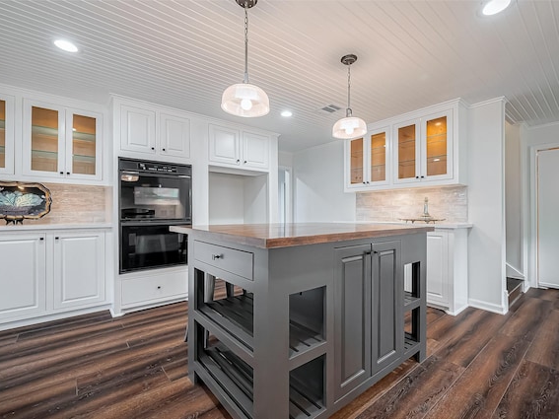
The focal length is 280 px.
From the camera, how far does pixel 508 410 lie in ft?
4.90

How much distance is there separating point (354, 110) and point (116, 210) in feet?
9.87

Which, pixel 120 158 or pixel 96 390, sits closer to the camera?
pixel 96 390

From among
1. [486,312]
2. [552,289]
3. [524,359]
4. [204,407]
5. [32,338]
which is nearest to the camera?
[204,407]

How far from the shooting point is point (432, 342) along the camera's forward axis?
230 cm

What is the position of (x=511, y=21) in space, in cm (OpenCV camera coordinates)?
(157, -127, 180)

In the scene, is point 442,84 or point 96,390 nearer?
point 96,390

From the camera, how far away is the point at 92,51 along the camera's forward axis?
226cm

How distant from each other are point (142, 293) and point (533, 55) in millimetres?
4375

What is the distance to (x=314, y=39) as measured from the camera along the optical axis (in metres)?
2.07

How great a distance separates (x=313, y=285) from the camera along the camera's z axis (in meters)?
1.34

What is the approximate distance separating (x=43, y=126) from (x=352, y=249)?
348cm

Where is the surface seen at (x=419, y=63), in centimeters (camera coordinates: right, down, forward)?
(123, -127, 235)

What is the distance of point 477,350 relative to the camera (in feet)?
7.05

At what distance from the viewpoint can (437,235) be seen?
3.07m

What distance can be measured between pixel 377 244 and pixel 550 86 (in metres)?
2.81

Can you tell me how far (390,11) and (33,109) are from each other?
11.6 feet

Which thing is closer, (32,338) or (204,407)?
(204,407)

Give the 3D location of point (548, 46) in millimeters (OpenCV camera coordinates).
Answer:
(2101, -1268, 2057)

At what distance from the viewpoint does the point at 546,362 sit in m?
1.94

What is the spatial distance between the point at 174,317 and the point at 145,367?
3.04 ft

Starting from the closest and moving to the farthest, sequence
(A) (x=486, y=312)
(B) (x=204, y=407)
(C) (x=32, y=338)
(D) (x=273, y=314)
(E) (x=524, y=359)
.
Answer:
1. (D) (x=273, y=314)
2. (B) (x=204, y=407)
3. (E) (x=524, y=359)
4. (C) (x=32, y=338)
5. (A) (x=486, y=312)

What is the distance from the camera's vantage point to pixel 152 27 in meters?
1.97
